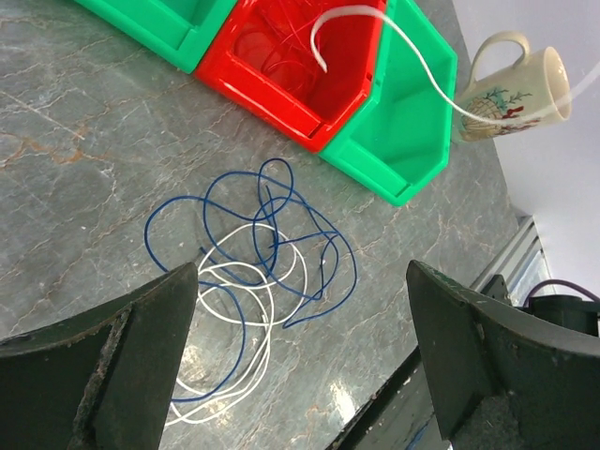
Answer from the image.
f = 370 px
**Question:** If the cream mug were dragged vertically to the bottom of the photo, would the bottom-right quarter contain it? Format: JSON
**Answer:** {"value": "yes"}

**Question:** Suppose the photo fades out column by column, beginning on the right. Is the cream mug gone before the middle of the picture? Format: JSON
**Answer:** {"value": "yes"}

